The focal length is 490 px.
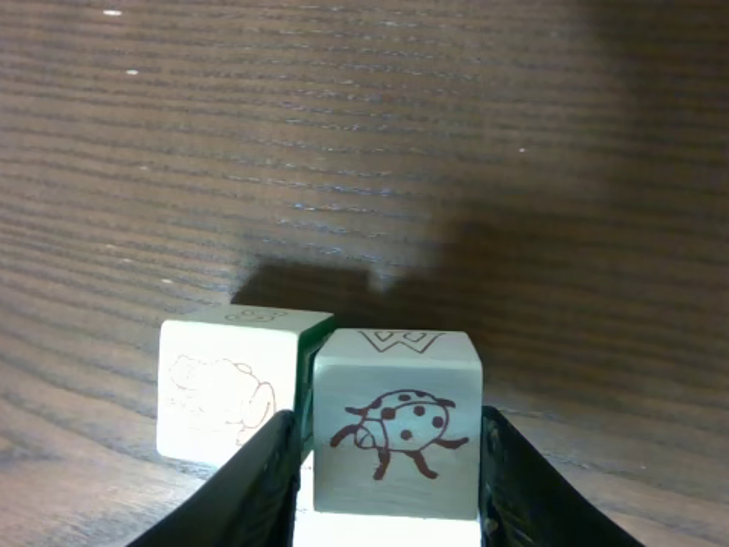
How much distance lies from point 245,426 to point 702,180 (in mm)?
114

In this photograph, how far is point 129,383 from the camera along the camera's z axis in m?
0.141

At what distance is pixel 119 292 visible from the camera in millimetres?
140

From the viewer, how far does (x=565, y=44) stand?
0.114 meters

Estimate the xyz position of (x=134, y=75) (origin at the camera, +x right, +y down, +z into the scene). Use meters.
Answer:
(-0.064, -0.055, 0.137)

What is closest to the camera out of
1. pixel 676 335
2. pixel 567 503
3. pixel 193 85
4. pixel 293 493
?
pixel 567 503

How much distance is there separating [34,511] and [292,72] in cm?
14.8

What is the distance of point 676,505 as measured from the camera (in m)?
0.113

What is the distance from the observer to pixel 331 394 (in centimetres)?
9.0

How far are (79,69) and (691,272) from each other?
0.169 metres

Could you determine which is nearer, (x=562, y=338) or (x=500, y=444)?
(x=500, y=444)

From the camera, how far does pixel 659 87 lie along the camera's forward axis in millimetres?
110

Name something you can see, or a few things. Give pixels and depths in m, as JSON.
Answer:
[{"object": "faint-drawing cube", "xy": [227, 386], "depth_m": 0.100}, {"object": "small cream-white wooden ladybird cube", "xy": [395, 414], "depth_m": 0.089}]

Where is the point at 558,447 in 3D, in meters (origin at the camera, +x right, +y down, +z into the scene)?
(0.047, 0.042, 0.118)

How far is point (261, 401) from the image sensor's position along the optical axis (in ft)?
0.322

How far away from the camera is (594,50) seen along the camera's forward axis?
0.113 metres

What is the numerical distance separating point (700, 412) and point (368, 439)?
8.0 cm
